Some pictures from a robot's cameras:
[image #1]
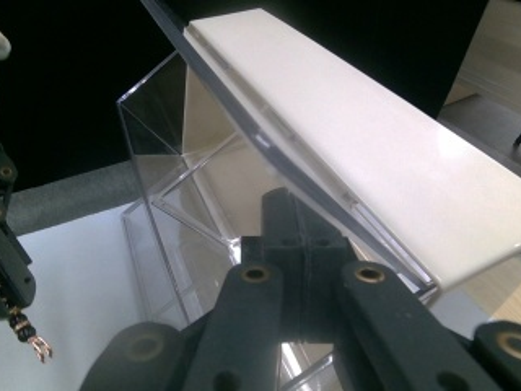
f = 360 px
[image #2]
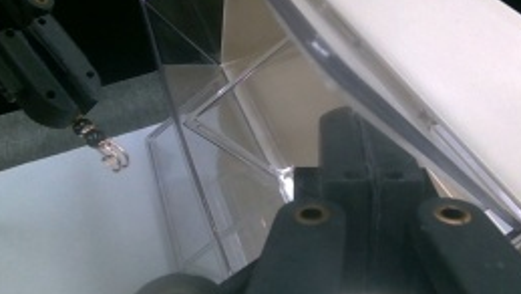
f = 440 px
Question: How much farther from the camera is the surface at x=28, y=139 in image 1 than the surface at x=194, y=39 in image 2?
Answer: 92.2 centimeters

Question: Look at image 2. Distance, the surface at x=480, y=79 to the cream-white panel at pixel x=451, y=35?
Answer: ~2.6 centimeters

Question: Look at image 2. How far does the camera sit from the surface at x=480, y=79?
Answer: ~13.9 centimeters

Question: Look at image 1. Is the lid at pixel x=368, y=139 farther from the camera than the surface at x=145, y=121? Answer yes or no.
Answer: no

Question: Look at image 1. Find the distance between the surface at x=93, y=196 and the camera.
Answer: ~143.3 centimeters

